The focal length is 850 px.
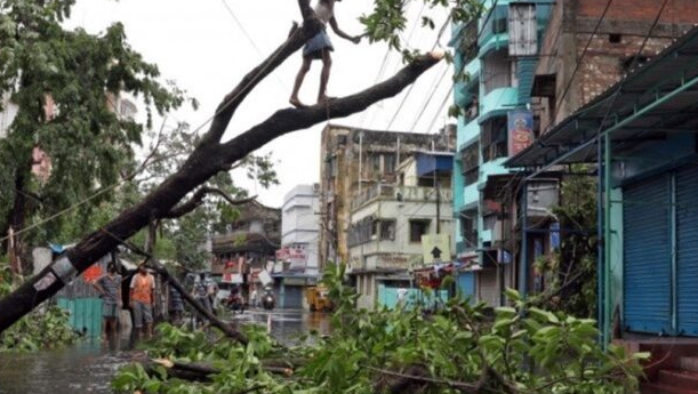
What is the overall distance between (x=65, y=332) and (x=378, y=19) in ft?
38.6

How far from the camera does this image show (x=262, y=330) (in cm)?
915

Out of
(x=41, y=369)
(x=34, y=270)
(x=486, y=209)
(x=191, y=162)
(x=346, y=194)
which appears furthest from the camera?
(x=346, y=194)

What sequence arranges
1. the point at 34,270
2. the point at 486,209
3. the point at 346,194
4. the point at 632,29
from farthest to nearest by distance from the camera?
the point at 346,194 → the point at 486,209 → the point at 632,29 → the point at 34,270

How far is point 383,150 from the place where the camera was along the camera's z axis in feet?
232

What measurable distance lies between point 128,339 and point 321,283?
1123 cm

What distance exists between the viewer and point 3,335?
14923mm

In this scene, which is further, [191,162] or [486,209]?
[486,209]

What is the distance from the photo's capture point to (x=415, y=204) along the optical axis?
190ft

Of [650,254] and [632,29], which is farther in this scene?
[632,29]

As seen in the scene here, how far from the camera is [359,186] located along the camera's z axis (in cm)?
7044

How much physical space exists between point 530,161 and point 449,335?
30.2 ft

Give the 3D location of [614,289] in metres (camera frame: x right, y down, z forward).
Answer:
(5.06, 1.77, 16.27)

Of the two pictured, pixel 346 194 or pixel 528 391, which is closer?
pixel 528 391

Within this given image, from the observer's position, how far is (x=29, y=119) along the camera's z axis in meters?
22.7

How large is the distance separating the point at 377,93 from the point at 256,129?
133 cm

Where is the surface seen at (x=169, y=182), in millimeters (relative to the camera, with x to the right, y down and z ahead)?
(-1901, -157, 8959)

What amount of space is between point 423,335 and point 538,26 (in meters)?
28.7

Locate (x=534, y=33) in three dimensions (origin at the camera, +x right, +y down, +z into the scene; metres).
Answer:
(6.97, -6.16, 32.26)

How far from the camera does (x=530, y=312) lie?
670 cm

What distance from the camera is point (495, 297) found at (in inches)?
1515

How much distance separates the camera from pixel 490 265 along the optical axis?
38589 mm

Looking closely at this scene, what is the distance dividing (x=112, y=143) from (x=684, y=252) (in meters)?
16.0
